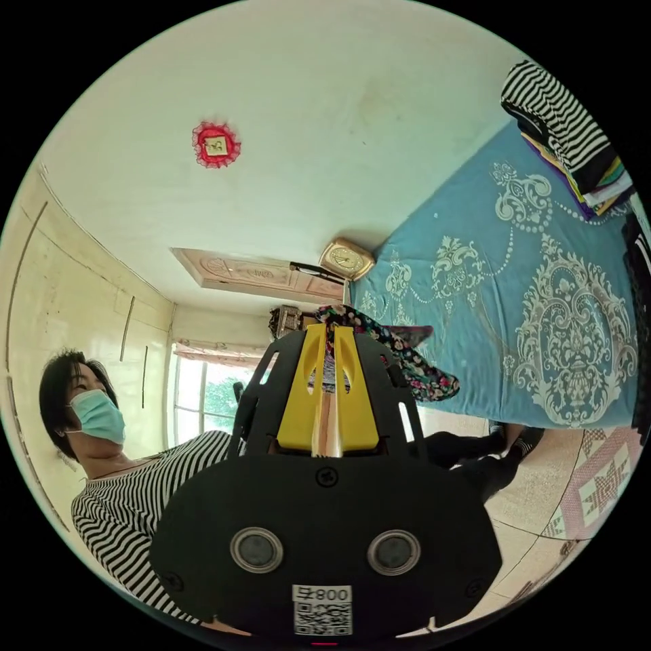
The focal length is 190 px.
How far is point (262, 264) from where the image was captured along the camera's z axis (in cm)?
167.6

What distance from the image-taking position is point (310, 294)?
7.825ft

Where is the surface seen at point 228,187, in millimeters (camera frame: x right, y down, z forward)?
(-496, -719, 713)

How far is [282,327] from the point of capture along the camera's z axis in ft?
8.191

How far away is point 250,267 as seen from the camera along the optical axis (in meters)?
1.747

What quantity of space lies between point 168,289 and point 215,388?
6.171 ft

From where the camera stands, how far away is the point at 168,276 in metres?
1.764

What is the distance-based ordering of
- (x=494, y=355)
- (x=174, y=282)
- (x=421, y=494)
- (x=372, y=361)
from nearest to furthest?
(x=421, y=494), (x=372, y=361), (x=494, y=355), (x=174, y=282)

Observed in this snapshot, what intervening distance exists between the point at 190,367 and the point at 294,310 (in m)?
2.346

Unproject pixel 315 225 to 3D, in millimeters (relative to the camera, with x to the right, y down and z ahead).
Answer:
(-72, -628, 1024)

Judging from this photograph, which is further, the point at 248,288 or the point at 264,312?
the point at 264,312

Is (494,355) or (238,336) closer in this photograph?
(494,355)

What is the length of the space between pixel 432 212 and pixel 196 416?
4.220 m

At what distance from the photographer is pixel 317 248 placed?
1.269 metres

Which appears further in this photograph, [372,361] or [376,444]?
[372,361]

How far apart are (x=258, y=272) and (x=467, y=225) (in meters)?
1.835

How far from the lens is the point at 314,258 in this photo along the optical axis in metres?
1.393

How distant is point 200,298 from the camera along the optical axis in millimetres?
2532

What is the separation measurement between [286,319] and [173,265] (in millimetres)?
1540

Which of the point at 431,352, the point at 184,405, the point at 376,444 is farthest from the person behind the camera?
the point at 184,405

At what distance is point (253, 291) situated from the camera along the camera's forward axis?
7.423 ft

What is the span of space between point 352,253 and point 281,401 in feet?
4.036

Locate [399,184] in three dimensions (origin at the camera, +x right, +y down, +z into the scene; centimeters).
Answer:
(31.6, -65.6, 66.9)
